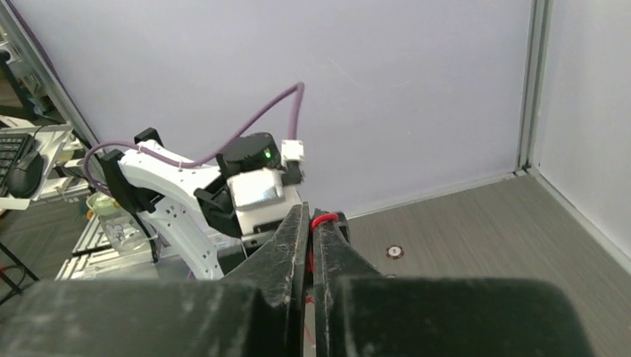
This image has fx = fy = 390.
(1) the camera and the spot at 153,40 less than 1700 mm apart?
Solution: Yes
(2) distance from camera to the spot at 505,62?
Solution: 872 mm
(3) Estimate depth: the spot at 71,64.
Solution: 782 mm
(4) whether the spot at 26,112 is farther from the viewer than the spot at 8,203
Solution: No
